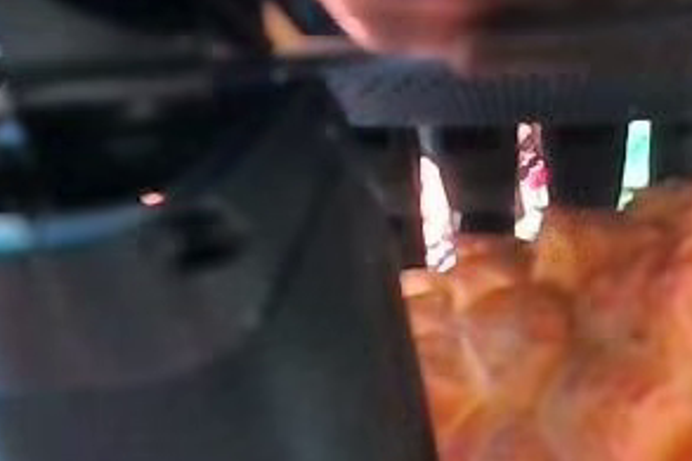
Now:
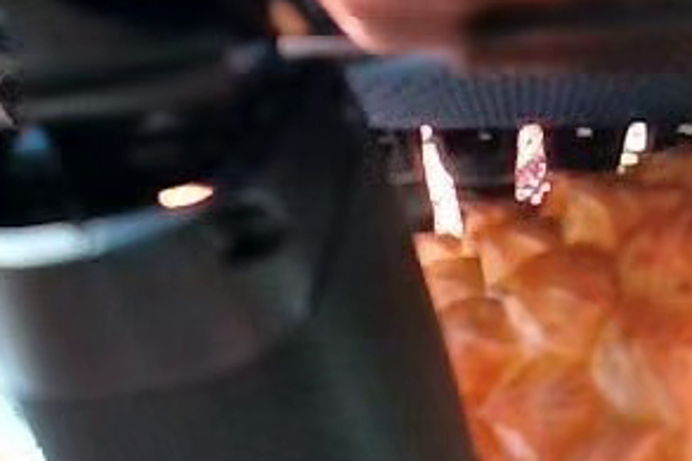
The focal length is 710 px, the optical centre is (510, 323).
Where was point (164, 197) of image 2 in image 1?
moved
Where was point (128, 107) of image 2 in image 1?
on the gripper
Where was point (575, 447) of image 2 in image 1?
moved
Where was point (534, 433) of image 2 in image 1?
moved
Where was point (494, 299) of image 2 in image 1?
moved
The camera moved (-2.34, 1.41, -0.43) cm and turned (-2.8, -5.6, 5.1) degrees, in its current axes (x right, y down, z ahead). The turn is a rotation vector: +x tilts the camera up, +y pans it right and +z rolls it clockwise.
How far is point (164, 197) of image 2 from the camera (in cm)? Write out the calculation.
Same point in image 1: it moved, so can't triangulate
Estimated depth ≈ 5.5 cm
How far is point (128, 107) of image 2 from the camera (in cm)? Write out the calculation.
Same point in image 1: it moves with the camera, so can't triangulate
Estimated depth ≈ 5.4 cm
